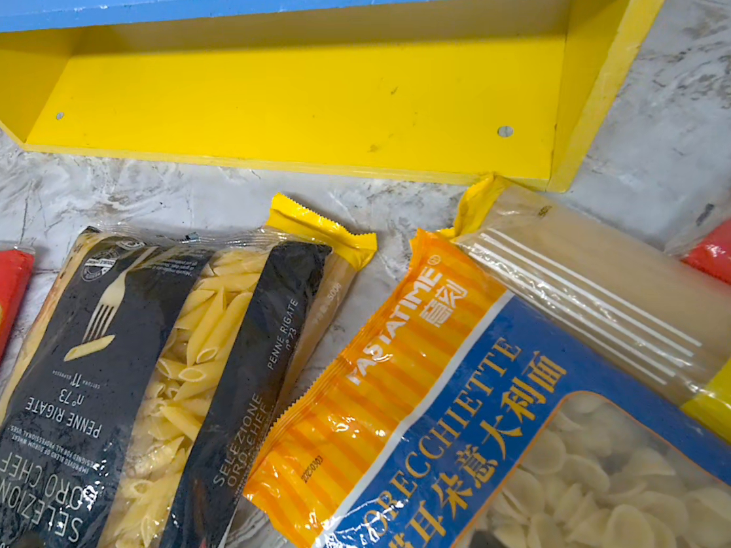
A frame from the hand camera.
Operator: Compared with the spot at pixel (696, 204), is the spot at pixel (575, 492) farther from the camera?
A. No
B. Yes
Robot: A. No
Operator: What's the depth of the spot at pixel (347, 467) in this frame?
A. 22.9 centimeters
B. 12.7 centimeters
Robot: A. 22.9 centimeters
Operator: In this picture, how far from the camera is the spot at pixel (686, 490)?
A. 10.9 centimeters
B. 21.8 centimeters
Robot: B. 21.8 centimeters
